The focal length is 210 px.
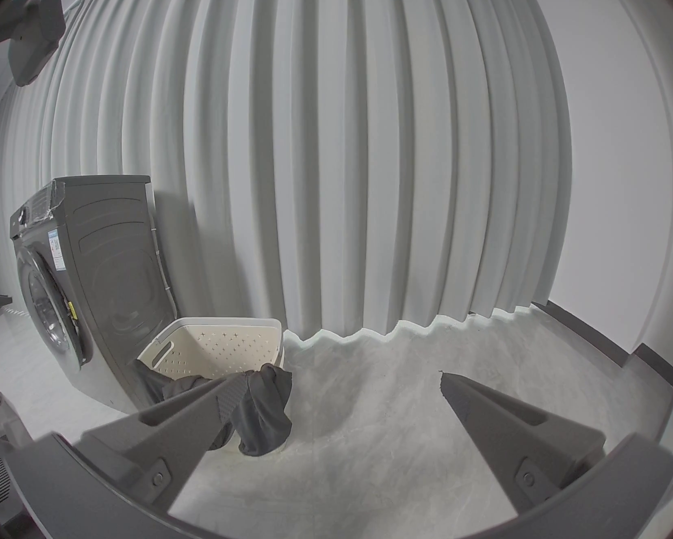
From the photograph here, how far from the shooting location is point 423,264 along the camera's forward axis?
0.98m

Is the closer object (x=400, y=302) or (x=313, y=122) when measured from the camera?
(x=313, y=122)

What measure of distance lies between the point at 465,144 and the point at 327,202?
0.72 m

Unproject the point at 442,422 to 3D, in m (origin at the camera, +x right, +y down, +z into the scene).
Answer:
(0.359, 0.518, 0.574)

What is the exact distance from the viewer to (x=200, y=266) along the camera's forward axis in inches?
37.17

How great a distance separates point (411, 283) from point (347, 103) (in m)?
0.86

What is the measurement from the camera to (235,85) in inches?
25.94

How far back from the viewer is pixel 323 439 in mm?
554

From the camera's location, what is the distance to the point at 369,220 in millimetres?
915

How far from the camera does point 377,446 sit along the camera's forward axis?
0.53 m

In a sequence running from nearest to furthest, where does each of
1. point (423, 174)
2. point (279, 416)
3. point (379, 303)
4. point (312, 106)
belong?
point (279, 416) < point (312, 106) < point (423, 174) < point (379, 303)

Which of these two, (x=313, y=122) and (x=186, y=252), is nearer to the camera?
(x=313, y=122)

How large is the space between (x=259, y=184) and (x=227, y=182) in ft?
0.59

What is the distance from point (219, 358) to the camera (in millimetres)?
640

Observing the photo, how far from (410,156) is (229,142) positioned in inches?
30.66

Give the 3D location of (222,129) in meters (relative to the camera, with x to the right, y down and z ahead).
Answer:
(-0.491, -0.598, 0.737)

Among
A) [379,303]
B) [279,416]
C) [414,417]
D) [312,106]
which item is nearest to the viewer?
[279,416]

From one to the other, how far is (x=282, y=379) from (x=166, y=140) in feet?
3.44

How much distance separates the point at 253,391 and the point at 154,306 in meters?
0.63

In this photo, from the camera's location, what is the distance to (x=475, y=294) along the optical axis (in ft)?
3.50

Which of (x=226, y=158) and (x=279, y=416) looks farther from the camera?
(x=226, y=158)

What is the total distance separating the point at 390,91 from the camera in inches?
27.11

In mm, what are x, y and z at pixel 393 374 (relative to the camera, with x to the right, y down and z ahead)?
(238, 439, 813)
